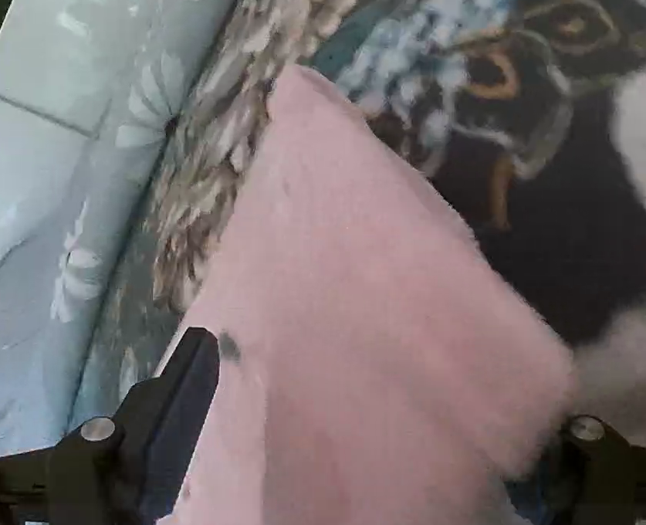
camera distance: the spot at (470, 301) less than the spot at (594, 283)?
No.
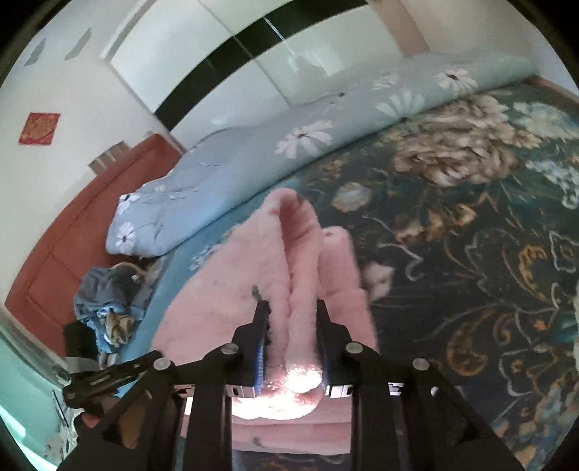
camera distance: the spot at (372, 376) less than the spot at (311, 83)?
Yes.
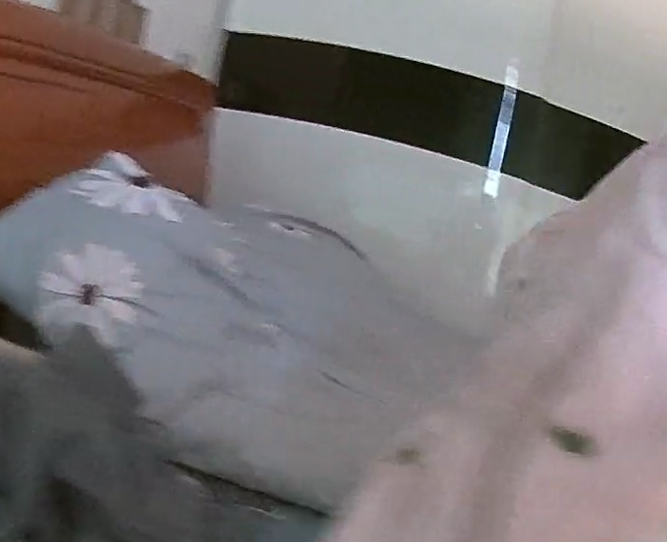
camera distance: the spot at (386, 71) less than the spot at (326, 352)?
No.
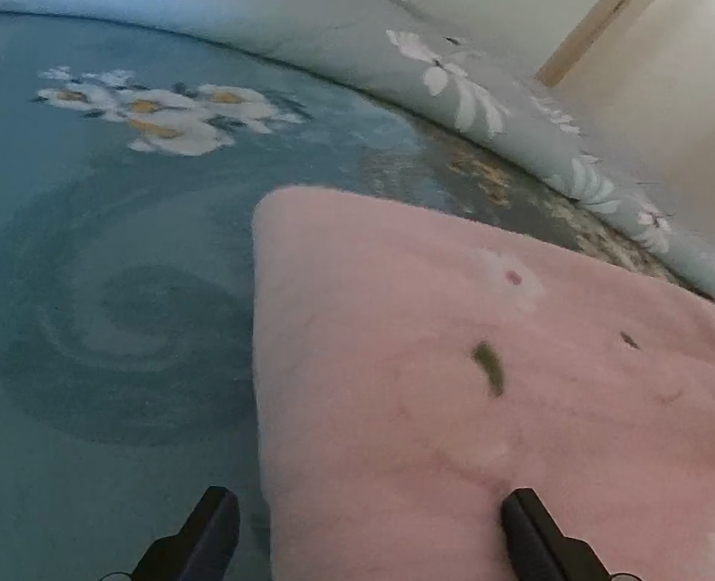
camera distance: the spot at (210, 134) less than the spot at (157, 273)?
No.
